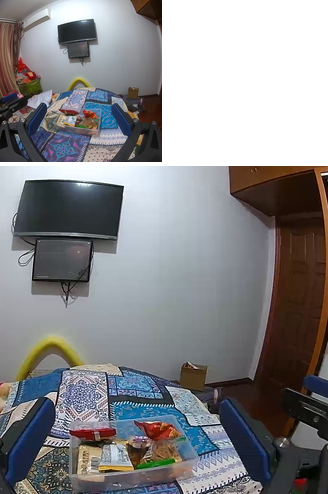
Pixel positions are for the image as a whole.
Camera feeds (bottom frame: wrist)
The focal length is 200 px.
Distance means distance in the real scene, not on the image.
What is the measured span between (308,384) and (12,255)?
158.3cm

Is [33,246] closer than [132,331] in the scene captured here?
Yes

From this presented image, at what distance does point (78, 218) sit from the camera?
1127 mm

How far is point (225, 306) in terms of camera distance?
75.00 inches

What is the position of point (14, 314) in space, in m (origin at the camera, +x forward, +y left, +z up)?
(1.142, 1.028, 0.126)

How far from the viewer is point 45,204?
3.273 feet

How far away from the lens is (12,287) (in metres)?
1.097

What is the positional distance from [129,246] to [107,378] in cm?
106.0

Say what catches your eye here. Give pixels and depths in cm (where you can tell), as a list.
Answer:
- clear plastic box (184, 469)
- red packet (94, 433): 33.8 cm
- TV (68, 209): 108.1 cm

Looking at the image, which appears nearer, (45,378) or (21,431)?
(21,431)

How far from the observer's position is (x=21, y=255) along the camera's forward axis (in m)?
1.079

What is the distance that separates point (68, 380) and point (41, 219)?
3.574ft

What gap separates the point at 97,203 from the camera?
115.5cm

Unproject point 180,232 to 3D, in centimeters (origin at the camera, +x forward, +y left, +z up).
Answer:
(153.5, -14.9, 79.7)

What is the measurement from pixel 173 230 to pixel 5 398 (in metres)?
1.578

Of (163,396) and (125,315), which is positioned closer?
(163,396)

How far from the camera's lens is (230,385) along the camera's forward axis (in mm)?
2211

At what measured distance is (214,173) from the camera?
5.061 ft
